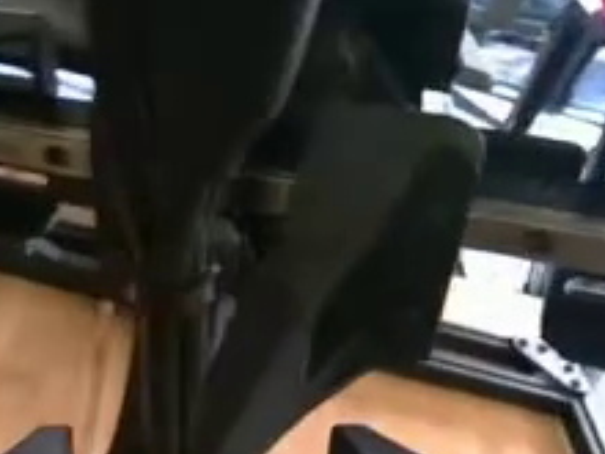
Input: How far is point 226,160 located from point 265,320 in m?
Output: Best guess: 0.048 metres.
Input: Please report the distance between the lens and point 226,160. Answer in m.
Output: I'd say 0.104 metres.
Input: Verify: point 496,232 has smaller depth from the camera than point 270,372.
Output: No
